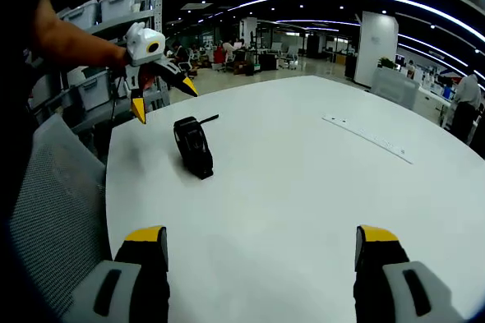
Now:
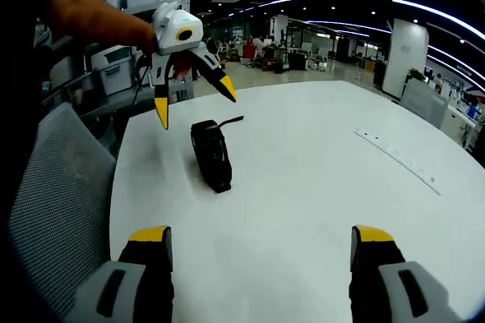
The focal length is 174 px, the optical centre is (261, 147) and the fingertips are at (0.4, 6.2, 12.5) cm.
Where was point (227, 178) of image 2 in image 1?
[209, 166]
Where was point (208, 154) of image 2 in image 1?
[190, 144]
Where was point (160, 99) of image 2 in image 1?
[137, 99]
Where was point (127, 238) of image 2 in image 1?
[123, 239]
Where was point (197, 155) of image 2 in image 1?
[181, 150]
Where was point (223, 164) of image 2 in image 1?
[204, 155]
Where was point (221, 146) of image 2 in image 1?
[201, 137]
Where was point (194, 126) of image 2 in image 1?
[176, 123]
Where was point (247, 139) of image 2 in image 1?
[224, 134]
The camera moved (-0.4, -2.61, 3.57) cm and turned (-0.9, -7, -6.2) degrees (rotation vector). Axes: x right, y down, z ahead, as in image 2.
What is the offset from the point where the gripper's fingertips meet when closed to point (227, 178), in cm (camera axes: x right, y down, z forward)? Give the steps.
In image 1: (209, 166)
Lens distortion: small
Without the rotation = (209, 166) rotated by (0.9, 7, 6.2) degrees = (230, 158)
Disparity in y = 158 - 178 = -20 px
Pixels from centre = 158 - 147 = 11 px
Depth = (focal length · move down - pixels from centre · move ahead) / disparity = (174 · (-2.61) - 11 · 3.57) / (-20) = (-454.14 - 39.27) / (-20) = -493.41 / (-20) = 24.7 cm
Right of the camera ≈ -5.0 cm
Down from the camera ≈ 4.6 cm
From the fingertips = (right, down, depth) - fingertips = (-5.0, 4.6, 24.7) - (0.4, 6.2, 12.5) = (-5.4, -1.6, 12.2) cm
Between the fingers? no
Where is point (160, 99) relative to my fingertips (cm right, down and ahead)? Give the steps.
In image 1: (137, 99)
Lens distortion: too large to triangulate
Estimated depth ≈ 22.5 cm
Right of the camera ≈ -15.3 cm
Down from the camera ≈ -7.2 cm
From the fingertips = (right, down, depth) - fingertips = (-15.3, -7.2, 22.5) - (0.4, 6.2, 12.5) = (-15.7, -13.4, 10.0) cm
Between the fingers? no
